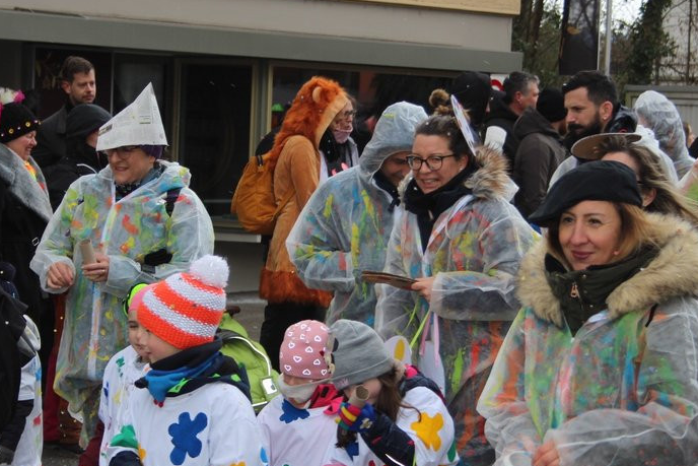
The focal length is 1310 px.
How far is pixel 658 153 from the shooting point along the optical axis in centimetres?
518

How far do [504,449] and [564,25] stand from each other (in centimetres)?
1516

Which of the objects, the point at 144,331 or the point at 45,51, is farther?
the point at 45,51

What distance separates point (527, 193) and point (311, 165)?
1.44 metres

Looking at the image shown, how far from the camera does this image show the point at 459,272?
5.29m

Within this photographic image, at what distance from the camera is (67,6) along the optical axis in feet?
41.4

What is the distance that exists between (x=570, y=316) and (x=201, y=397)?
126cm

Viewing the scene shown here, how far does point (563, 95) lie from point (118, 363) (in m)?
4.46

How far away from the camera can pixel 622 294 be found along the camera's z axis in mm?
3608

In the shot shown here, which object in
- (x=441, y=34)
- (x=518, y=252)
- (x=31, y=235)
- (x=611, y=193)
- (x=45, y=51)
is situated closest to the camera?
(x=611, y=193)

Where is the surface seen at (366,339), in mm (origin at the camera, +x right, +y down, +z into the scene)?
(65, 388, 4778)

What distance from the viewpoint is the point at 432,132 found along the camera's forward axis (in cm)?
546

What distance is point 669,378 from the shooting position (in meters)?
3.55

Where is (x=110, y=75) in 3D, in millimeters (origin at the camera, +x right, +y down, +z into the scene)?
(-2434, -1602, 13353)

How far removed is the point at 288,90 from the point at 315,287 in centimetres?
818

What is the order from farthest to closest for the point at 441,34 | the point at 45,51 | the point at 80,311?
the point at 441,34
the point at 45,51
the point at 80,311

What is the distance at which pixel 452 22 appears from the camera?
15.4 metres

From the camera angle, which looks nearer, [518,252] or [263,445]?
[263,445]

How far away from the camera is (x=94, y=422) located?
641cm

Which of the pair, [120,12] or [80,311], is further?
[120,12]

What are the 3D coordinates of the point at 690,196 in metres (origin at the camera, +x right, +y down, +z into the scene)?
(1.57, -0.17, 6.03)

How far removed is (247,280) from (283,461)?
935cm

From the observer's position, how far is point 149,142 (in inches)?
246
